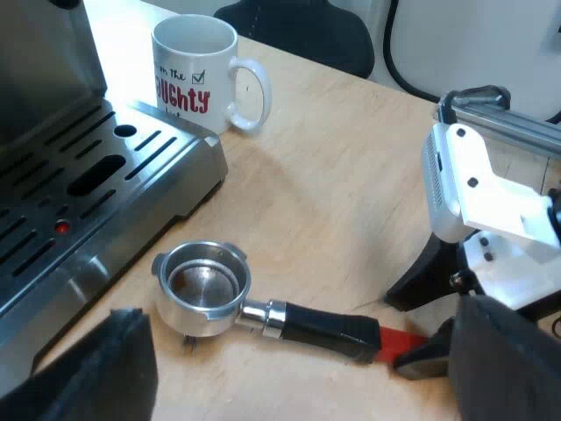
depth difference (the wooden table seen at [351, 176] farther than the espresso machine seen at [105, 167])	109 millimeters
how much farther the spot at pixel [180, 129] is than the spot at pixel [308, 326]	96 millimeters
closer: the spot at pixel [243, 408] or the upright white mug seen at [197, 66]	the spot at pixel [243, 408]
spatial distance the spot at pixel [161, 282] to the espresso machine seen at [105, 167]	142 millimeters
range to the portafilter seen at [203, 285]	360 millimeters
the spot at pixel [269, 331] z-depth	366 millimeters
